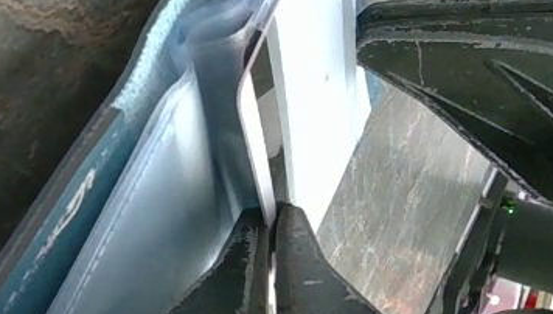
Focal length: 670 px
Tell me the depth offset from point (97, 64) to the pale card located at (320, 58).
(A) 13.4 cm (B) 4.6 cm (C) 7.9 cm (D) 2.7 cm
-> B
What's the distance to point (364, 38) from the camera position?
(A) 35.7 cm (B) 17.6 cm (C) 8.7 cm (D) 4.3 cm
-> B
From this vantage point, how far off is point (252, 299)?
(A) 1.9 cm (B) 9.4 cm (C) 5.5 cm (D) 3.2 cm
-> B
